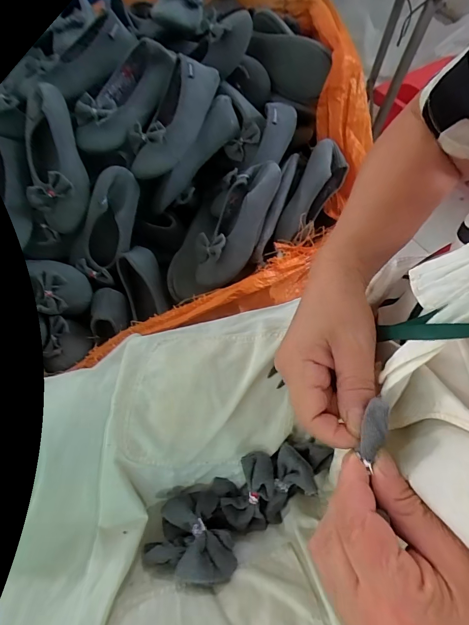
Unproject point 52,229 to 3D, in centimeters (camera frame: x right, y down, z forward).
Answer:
(-32.5, -14.8, 63.2)

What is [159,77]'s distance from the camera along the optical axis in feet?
2.185

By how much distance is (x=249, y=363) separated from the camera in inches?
12.96

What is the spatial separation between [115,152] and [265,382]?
1.702 ft

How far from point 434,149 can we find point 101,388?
348mm

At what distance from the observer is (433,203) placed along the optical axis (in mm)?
307

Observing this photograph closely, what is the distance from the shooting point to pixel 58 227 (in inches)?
24.87

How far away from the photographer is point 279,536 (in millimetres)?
309

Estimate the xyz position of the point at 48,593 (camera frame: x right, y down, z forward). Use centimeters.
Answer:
(-14.9, 22.5, 28.4)

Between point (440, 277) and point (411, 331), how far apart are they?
37 millimetres

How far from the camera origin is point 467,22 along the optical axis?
1.277 meters

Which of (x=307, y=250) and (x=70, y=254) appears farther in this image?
(x=70, y=254)

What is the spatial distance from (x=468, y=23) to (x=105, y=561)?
1.843m

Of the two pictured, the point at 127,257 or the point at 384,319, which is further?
the point at 127,257

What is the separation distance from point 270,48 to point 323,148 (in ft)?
0.859

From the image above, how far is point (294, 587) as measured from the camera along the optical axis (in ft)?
0.878

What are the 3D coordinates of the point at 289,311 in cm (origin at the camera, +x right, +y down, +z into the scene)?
(6.0, -0.1, 38.7)

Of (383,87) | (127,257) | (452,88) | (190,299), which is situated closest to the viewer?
(452,88)

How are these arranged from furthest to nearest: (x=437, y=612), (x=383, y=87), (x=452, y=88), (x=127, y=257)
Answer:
(x=383, y=87), (x=127, y=257), (x=452, y=88), (x=437, y=612)

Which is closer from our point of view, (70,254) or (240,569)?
(240,569)

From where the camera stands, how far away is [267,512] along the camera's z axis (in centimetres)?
32.3

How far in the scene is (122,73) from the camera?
2.192ft

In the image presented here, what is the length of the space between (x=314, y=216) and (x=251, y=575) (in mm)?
592
